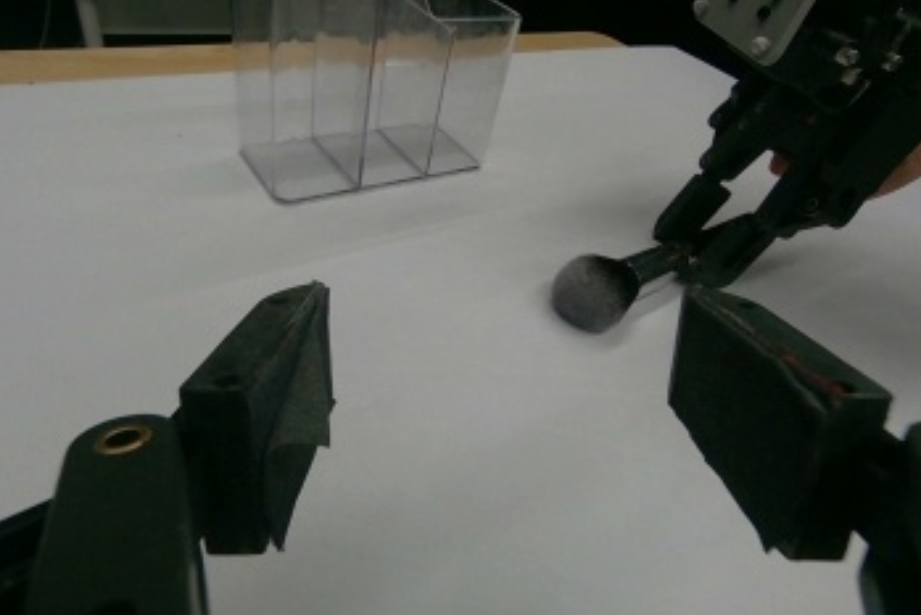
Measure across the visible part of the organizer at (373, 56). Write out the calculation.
Physical size ~ 13.1 cm
Edges: (238, 91), (500, 91)
Size in the image = 500 - 238 = 262 px
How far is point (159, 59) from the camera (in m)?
0.412
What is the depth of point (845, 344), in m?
0.281
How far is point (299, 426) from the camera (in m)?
0.085
